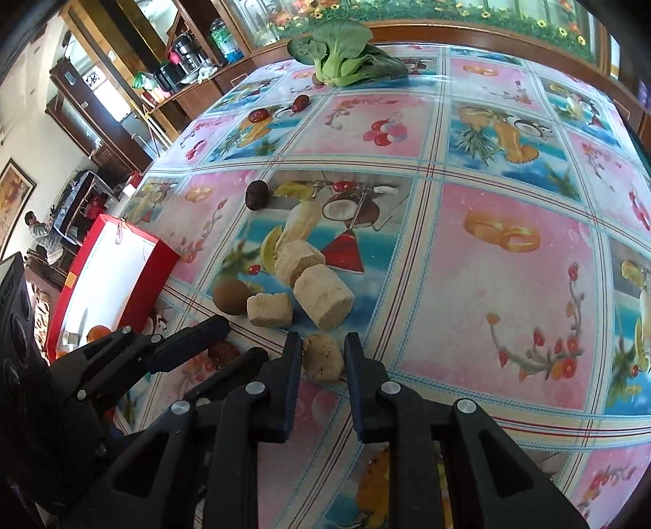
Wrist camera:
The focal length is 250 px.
How far does the date seen at x=223, y=350 lie from the point of view of this shot?
1: 3.0 in
2: 1.5 in
3: 11.0 in
4: 5.7 in
4
Could you estimate how far the point at x=383, y=417 is from the camera?
1: 4.8 in
2: 2.7 in
2
Could you estimate how far the beige chunk seen at x=323, y=358 is from the camera?
1: 2.0 in
2: 3.1 in
3: 4.7 in
3
between the point at x=128, y=229 and the point at x=205, y=288 which is further from camera
1: the point at x=128, y=229
2: the point at x=205, y=288
1
Farther one, the point at x=292, y=111 or the point at x=373, y=411?
1: the point at x=292, y=111
2: the point at x=373, y=411
1
How far is the point at x=302, y=433 from where the picture was taken?
1: 4.5 in
2: 9.0 in
3: 2.2 in
4: 1.1 in
1
Give me the depth of the point at x=422, y=143.
1: 4.3 in
2: 6.9 in
2
